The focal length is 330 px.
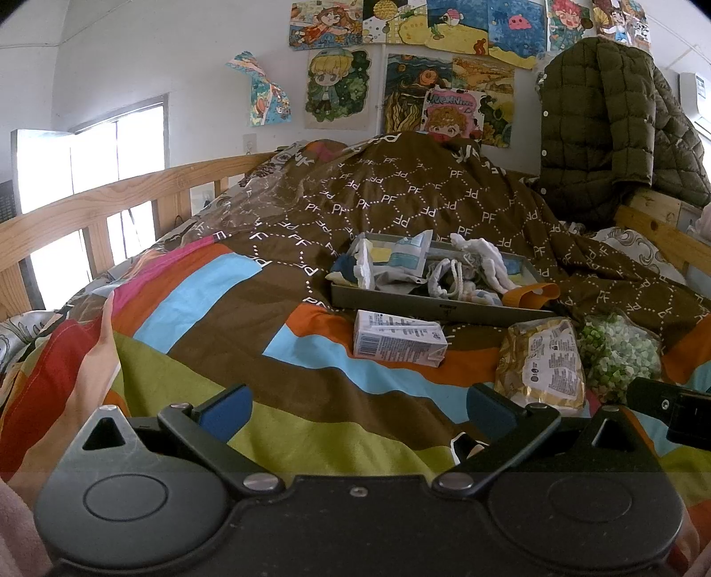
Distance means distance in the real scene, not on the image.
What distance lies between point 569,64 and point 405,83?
0.66 metres

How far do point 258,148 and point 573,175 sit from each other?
1.25 meters

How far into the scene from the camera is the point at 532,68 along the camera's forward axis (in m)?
0.97

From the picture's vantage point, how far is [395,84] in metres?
1.12

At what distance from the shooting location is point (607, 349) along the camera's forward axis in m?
0.34

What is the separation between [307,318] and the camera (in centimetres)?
42.8

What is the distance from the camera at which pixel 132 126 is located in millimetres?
1308

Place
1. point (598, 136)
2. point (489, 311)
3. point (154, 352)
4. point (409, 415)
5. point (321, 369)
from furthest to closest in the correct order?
point (598, 136), point (489, 311), point (321, 369), point (409, 415), point (154, 352)

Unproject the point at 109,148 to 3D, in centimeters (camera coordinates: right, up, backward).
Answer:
(-146.9, 93.2, -137.6)

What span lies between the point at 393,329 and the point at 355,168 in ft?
1.93

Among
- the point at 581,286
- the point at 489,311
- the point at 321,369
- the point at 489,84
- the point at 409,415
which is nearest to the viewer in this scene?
the point at 409,415

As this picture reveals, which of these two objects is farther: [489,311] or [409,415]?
[489,311]

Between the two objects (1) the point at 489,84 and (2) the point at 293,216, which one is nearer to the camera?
(2) the point at 293,216

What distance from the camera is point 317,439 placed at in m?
0.25

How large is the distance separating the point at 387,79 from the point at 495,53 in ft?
1.55

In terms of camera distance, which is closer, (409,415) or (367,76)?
(409,415)

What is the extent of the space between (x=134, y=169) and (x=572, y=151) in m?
2.04

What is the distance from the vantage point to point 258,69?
104.7 centimetres

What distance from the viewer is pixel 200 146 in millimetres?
1335

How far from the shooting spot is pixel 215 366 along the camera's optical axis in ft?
0.93

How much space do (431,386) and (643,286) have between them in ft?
1.60

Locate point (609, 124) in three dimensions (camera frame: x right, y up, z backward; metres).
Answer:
(0.737, 0.541, -0.664)

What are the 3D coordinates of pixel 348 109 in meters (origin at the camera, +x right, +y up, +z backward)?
(-0.047, 0.809, -1.193)
